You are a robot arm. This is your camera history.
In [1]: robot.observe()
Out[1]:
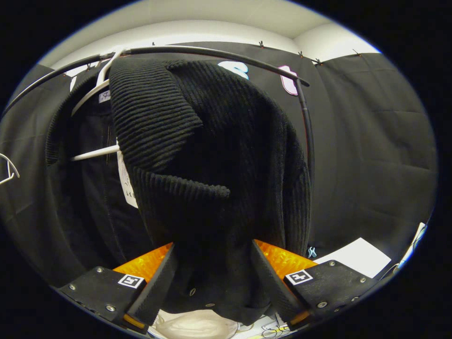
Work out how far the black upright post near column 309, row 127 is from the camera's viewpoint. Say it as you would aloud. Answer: thirty-three centimetres
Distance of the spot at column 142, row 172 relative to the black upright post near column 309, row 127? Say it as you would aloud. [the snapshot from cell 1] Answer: thirty-eight centimetres
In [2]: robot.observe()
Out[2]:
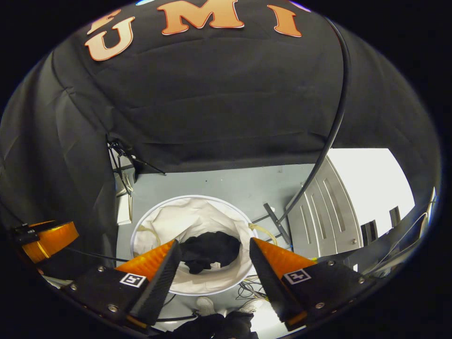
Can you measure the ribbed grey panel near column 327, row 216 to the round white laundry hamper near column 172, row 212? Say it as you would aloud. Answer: sixty-one centimetres
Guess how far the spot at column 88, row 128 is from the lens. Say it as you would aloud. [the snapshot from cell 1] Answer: thirteen centimetres
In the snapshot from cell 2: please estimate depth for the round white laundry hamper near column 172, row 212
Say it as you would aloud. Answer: fifty-one centimetres
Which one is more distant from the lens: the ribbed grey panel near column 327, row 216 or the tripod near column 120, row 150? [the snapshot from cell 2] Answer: the tripod
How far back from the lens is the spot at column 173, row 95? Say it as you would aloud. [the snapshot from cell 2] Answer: sixty-five centimetres
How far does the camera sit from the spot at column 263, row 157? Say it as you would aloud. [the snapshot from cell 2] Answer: one hundred nine centimetres
